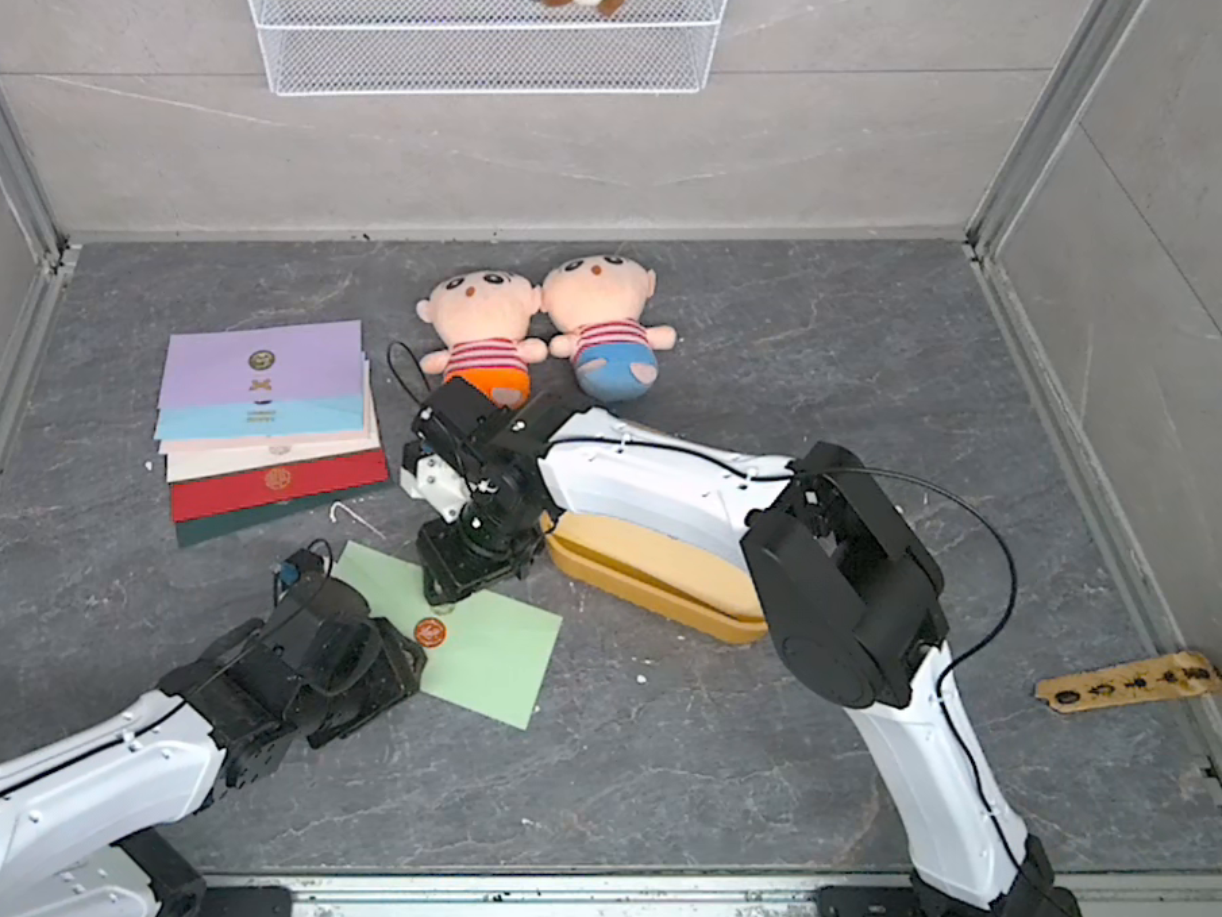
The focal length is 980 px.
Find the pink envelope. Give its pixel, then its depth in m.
(270, 439), 1.035 m
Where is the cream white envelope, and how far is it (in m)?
(191, 459), 1.020 m
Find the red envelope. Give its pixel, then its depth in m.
(188, 500), 0.995 m
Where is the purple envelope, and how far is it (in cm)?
(277, 363), 111.1 cm
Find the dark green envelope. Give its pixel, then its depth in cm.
(209, 527), 98.2 cm
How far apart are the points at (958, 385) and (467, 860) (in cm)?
71.8
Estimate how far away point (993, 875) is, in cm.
62.5
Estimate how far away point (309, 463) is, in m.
1.001
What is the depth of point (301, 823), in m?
0.810
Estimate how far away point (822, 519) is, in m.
0.597
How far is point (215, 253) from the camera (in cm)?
121.6
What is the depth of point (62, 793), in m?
0.506
